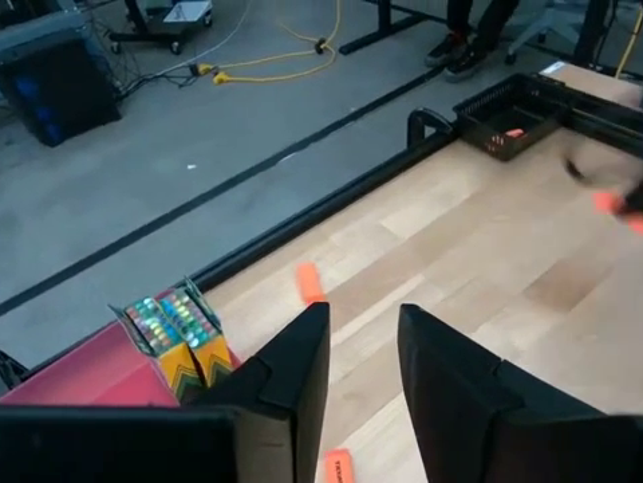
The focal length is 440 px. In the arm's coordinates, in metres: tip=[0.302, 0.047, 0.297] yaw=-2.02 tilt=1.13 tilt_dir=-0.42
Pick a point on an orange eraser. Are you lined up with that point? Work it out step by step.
Orange eraser: at (339, 460)
Where the gripper would land if it went straight down: below the picture
Error right in the picture ≈ -0.017 m
Error up in the picture ≈ 0.070 m
Picture right, in the arm's axes = (cos(yaw), sin(yaw)) = (cos(-2.02), sin(-2.02)) = (-0.434, -0.901)
Picture up, in the arm's axes = (-sin(yaw), cos(yaw)) = (0.901, -0.434)
Move = error right × picture right + error up × picture up = -0.017 × (-0.434, -0.901) + 0.070 × (0.901, -0.434) = (0.070, -0.015) m
New position = tip + move = (0.302, 0.047) + (0.070, -0.015) = (0.372, 0.032) m
Distance to move = √(0.070² + (-0.015)²) = 0.072 m
Lined up (within 0.02 m)? 0.072 ≥ 0.02, so no
